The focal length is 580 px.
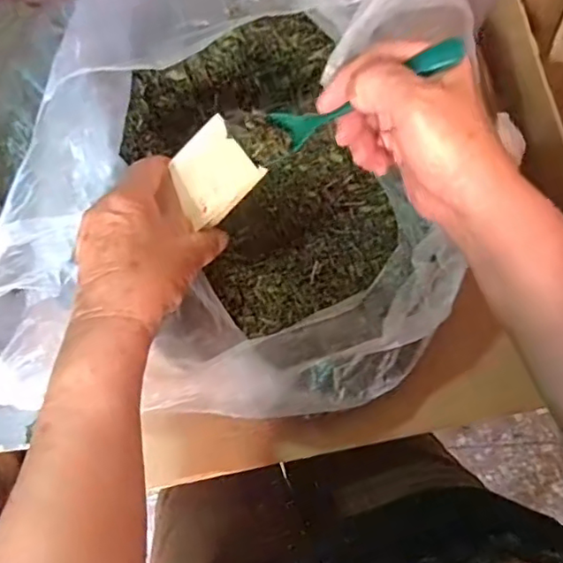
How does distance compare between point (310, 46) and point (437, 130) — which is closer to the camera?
point (437, 130)

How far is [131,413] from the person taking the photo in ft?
0.977

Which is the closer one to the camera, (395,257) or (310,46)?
(395,257)

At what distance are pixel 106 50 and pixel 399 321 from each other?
0.268 meters

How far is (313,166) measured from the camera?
47.8 cm

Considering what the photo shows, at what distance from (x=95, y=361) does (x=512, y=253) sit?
225mm

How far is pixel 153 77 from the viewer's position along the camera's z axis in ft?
1.496

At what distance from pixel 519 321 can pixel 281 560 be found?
0.309 metres

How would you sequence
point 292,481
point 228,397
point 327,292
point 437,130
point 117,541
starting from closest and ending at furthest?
point 117,541 → point 437,130 → point 228,397 → point 327,292 → point 292,481

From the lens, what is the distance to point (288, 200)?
18.96 inches

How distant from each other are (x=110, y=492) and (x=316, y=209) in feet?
0.900

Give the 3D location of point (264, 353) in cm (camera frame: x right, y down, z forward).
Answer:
(-1.2, 4.9, 37.5)

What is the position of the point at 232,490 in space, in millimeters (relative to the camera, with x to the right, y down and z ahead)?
(-46, 188, 501)

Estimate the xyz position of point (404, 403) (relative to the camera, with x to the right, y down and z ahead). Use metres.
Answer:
(0.094, 0.097, 0.450)

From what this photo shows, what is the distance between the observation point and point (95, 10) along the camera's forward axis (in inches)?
15.47

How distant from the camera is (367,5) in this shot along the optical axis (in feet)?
1.341

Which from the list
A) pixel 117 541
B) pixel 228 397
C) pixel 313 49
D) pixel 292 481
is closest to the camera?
pixel 117 541

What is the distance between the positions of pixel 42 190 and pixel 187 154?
0.098 metres

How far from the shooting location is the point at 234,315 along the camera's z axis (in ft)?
1.272

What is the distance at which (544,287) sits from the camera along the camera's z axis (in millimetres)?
313

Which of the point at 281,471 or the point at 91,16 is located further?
the point at 281,471

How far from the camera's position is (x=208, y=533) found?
18.74 inches

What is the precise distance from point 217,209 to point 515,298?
0.186 meters
